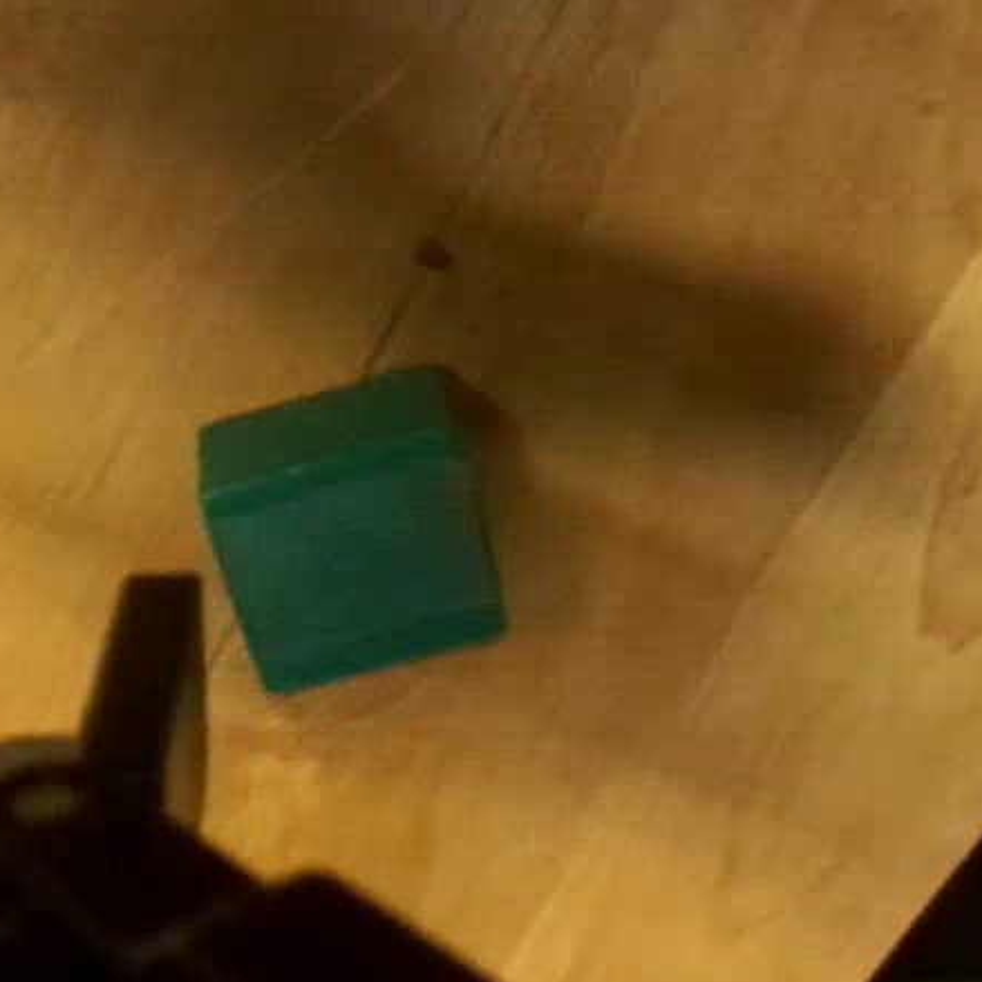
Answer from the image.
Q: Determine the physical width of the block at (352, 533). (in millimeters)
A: 43 mm
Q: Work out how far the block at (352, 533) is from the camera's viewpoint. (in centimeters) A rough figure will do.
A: 25 cm
